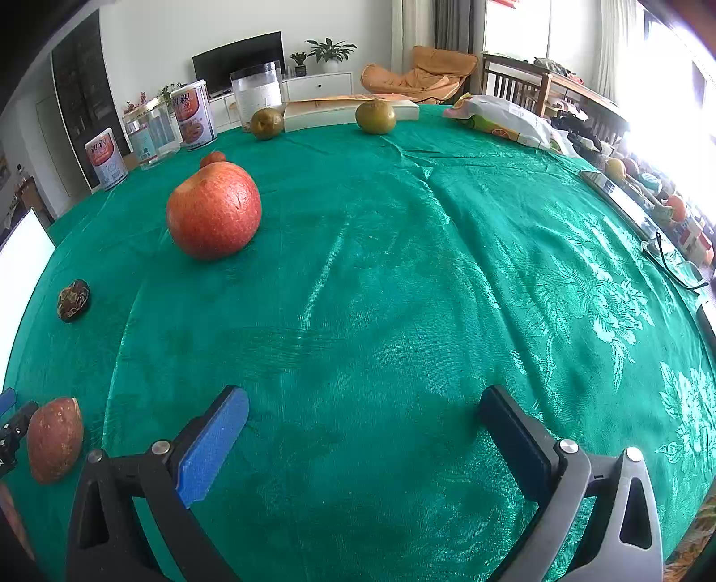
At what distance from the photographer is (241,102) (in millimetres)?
321

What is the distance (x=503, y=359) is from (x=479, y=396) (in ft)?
0.078

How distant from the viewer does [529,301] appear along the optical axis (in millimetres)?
140

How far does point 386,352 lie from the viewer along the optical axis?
12.6 cm

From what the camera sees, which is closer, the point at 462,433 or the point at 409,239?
the point at 462,433

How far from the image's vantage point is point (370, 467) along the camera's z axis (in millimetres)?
96

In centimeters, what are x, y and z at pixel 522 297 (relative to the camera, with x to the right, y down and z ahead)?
(9.3, -0.6, 14.2)

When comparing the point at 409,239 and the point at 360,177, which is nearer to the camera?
the point at 409,239

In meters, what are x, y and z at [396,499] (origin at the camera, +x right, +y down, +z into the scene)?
(0.013, 0.074, 0.087)

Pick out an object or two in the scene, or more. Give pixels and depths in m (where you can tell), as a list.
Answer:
- orange-red fruit (214,210): 0.135 m
- long brown fruit (54,439)

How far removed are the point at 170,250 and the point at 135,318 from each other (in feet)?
0.222

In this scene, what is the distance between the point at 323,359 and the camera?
125mm

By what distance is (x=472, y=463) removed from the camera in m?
0.094

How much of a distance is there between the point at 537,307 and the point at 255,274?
0.170 m

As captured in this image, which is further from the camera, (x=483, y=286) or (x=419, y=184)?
(x=419, y=184)

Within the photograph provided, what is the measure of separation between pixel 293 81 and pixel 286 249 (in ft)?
8.725

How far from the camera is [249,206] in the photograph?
15.3 cm

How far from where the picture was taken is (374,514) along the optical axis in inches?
3.31
